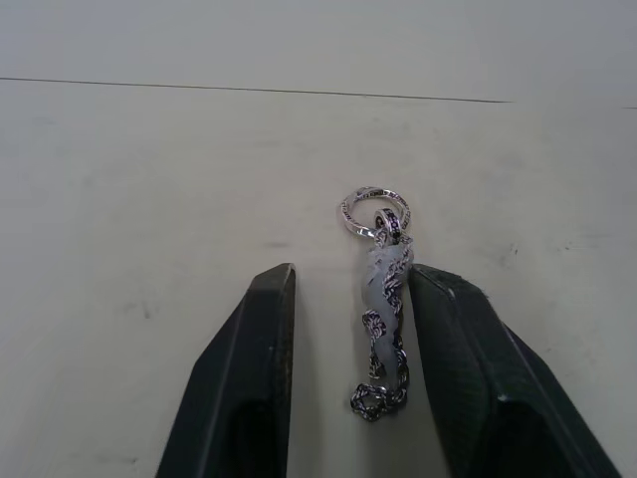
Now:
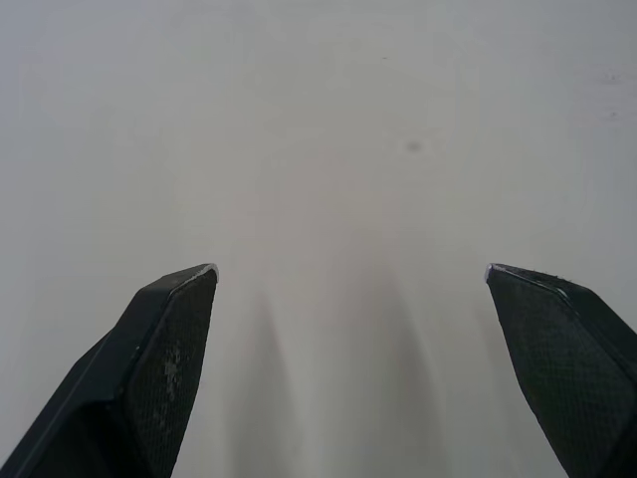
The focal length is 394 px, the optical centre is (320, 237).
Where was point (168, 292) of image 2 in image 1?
on the gripper
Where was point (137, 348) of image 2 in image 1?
on the gripper
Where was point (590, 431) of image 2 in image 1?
on the gripper
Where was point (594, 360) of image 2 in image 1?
on the gripper
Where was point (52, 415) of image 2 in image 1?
on the gripper
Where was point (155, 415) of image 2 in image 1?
on the gripper
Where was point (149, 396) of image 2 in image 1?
on the gripper
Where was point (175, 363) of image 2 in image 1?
on the gripper
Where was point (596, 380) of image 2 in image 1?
on the gripper
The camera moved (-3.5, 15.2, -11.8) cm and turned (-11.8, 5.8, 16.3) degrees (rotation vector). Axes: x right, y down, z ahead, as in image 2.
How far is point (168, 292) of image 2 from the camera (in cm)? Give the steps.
In image 1: it moves with the camera, so can't triangulate
Depth ≈ 7.3 cm
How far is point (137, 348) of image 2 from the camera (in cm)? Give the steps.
In image 1: it moves with the camera, so can't triangulate
Depth ≈ 6.0 cm
